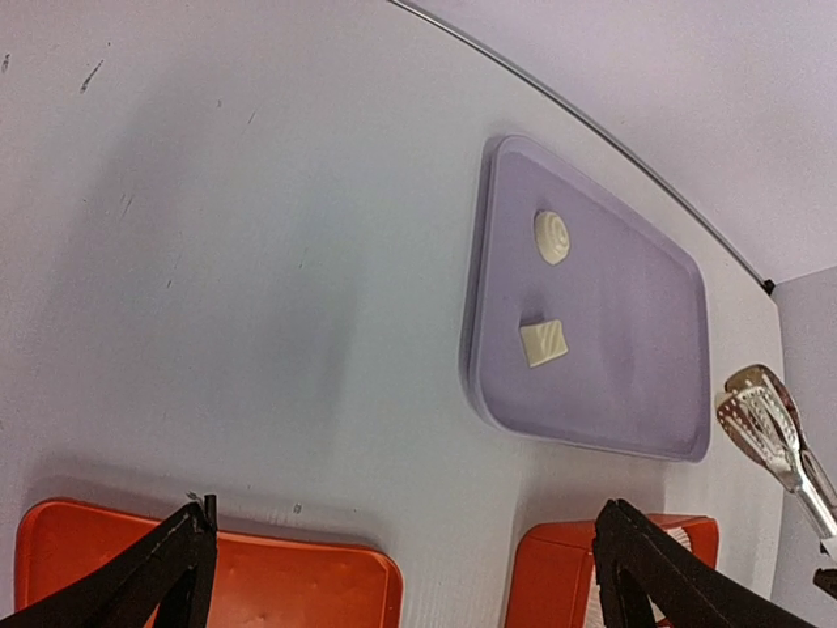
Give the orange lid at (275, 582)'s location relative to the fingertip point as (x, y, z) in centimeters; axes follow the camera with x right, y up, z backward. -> [-6.1, -7.7, -8.3]
